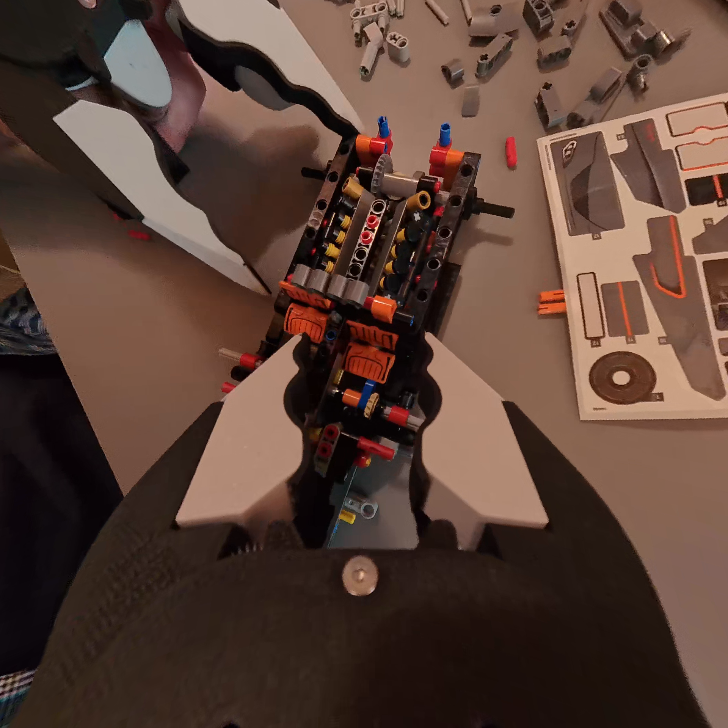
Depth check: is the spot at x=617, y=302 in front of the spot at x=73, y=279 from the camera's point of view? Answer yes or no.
Yes.
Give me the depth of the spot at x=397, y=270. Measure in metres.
0.14 m.
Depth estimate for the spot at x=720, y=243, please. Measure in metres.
0.14 m.
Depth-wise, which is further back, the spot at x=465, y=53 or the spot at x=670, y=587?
The spot at x=465, y=53.
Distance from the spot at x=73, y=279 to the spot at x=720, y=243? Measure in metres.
0.38 m.
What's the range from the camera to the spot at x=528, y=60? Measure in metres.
0.17 m.
